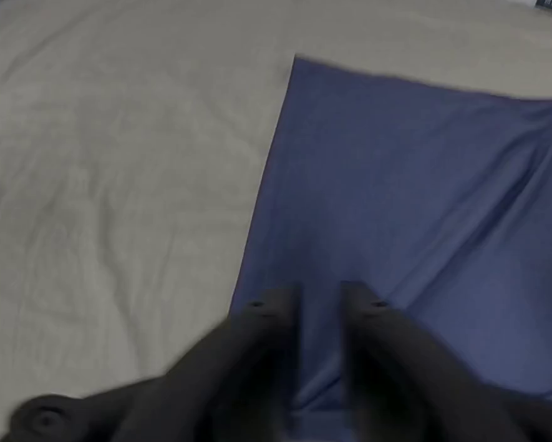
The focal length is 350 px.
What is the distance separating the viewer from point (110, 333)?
0.258m

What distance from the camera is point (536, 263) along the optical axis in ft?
0.945

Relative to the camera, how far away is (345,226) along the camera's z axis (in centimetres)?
32.2

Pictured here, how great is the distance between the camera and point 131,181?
0.343 metres

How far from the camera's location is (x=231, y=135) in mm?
386

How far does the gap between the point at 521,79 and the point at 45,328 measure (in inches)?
29.02

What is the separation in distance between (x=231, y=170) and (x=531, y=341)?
12.91 inches

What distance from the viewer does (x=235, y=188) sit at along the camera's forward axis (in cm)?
34.5

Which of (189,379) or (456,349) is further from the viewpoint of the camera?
(456,349)

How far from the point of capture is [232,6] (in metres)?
0.600

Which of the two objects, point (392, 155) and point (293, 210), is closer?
point (293, 210)

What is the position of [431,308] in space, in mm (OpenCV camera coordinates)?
(126, 78, 275)

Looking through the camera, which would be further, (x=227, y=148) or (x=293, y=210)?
(x=227, y=148)

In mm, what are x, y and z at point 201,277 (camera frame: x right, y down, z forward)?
(-61, 48, 291)

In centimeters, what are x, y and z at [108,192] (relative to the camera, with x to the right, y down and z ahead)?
(-16.9, -2.1, 33.4)

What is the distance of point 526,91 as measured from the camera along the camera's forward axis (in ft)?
1.499

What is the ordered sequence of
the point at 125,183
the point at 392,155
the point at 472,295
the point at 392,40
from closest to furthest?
1. the point at 472,295
2. the point at 125,183
3. the point at 392,155
4. the point at 392,40

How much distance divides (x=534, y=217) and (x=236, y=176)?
0.323 metres

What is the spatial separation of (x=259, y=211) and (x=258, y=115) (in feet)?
0.458

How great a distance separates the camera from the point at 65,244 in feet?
0.979

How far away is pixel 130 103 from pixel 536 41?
84.0cm

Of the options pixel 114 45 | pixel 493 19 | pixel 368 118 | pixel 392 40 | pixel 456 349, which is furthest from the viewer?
pixel 493 19

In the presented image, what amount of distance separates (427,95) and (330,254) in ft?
0.950
